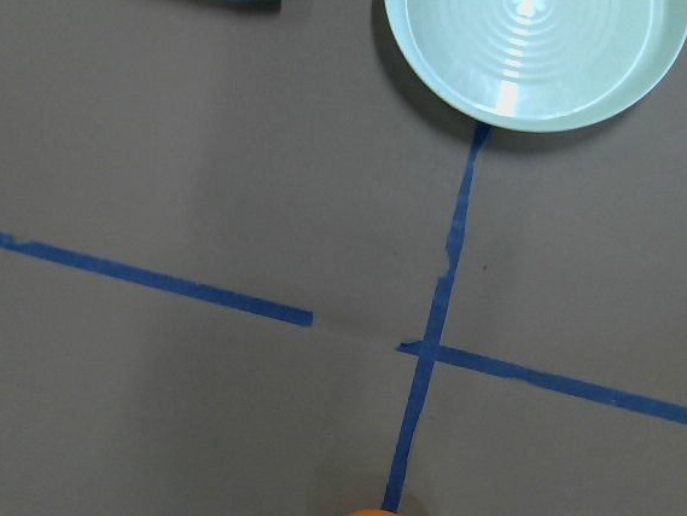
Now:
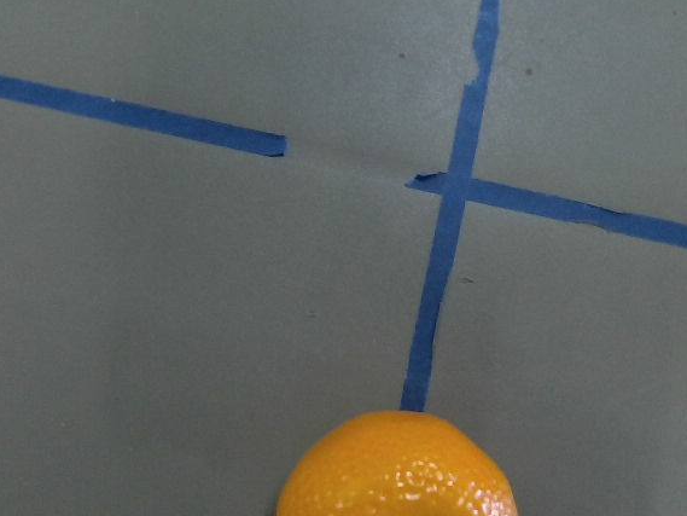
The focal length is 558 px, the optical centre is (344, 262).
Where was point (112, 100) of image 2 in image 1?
[198, 284]
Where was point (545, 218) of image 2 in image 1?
[489, 374]
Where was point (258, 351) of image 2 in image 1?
[292, 459]
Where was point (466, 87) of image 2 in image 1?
[439, 279]
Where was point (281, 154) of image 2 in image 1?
[310, 324]
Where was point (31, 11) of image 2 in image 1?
[142, 217]
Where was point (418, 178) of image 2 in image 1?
[402, 344]
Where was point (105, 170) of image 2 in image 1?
[193, 333]
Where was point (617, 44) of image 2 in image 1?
[551, 247]
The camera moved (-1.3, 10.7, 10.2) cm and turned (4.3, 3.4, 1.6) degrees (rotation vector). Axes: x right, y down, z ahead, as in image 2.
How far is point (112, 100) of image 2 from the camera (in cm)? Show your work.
Same point in image 1: (198, 284)
Lens distortion: small
With the camera's turn undone = (198, 284) rotated by (-4.3, -3.4, -1.6) degrees = (162, 332)
Parallax in y = 332 − 100 = 232 px
Pixels from centre = 332 − 262 = 70 px
Depth = (focal length × move down − pixels from centre × move ahead) ÷ parallax = (558 × 10.7 − 70 × 10.2) ÷ 232 = (5970.6 − 714) ÷ 232 = 5256.6 ÷ 232 = 22.7 cm
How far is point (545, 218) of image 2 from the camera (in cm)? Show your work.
Same point in image 1: (489, 374)
Lens distortion: small
With the camera's turn undone = (489, 374) rotated by (-4.3, -3.4, -1.6) degrees = (460, 413)
Parallax in y = 413 − 218 = 195 px
Pixels from centre = 413 − 262 = 151 px
Depth = (focal length × move down − pixels from centre × move ahead) ÷ parallax = (558 × 10.7 − 151 × 10.2) ÷ 195 = (5970.6 − 1540.2) ÷ 195 = 4430.4 ÷ 195 = 22.7 cm
